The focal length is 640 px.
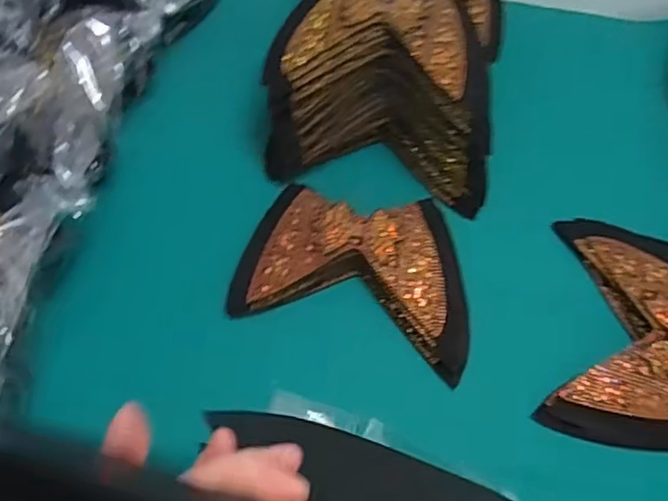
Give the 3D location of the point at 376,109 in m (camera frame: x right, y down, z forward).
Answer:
(0.043, -0.146, 0.665)

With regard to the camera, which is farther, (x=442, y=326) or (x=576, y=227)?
(x=576, y=227)

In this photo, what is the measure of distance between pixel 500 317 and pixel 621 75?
31.7 cm

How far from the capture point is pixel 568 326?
0.66m

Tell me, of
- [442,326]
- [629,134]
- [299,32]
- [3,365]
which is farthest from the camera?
[629,134]

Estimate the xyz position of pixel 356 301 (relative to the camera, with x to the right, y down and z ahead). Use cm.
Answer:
(2.4, 5.6, 70.3)

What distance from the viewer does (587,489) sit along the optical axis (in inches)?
24.66

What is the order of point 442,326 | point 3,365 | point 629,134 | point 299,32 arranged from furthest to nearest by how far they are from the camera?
point 629,134
point 299,32
point 442,326
point 3,365

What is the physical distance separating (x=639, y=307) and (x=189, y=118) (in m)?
0.49

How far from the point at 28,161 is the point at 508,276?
1.591 ft

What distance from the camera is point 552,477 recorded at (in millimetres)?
638

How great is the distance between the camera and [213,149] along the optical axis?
71.5 cm

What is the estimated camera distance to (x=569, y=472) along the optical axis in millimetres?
635

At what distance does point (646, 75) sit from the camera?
76.0 cm

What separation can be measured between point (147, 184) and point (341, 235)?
0.743 ft

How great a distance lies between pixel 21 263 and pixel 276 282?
0.722 feet

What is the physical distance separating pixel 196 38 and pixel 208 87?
68 millimetres

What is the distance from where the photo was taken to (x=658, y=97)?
75.8cm

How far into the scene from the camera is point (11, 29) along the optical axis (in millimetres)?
535

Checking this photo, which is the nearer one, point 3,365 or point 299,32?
point 3,365

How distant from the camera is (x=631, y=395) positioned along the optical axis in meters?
0.58

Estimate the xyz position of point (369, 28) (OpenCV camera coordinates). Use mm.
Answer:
(34, -218, 633)

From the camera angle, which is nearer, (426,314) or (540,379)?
(426,314)
